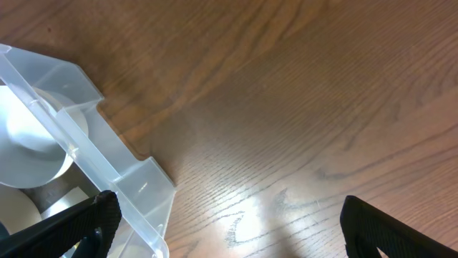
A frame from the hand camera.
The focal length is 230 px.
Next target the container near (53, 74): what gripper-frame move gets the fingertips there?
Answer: left by 207 millimetres, up by 16 millimetres, forward by 201 millimetres
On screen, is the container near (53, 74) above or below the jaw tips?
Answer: above
